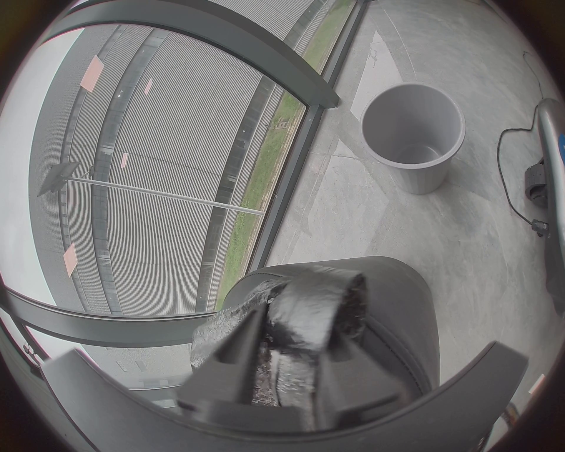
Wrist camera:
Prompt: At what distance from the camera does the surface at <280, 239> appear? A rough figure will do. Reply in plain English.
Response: Seen from the camera, the surface at <280, 239> lies at a depth of 31 in.

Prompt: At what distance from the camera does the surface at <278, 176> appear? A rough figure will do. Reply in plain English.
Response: Seen from the camera, the surface at <278, 176> lies at a depth of 31 in.

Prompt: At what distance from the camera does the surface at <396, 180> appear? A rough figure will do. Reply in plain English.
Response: Seen from the camera, the surface at <396, 180> lies at a depth of 15 in.

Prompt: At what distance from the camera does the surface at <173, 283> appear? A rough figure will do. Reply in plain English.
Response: Seen from the camera, the surface at <173, 283> lies at a depth of 25 in.

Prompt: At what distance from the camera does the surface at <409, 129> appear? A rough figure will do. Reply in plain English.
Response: Seen from the camera, the surface at <409, 129> lies at a depth of 12 in.

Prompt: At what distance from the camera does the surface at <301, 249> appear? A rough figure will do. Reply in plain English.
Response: Seen from the camera, the surface at <301, 249> lies at a depth of 27 in.

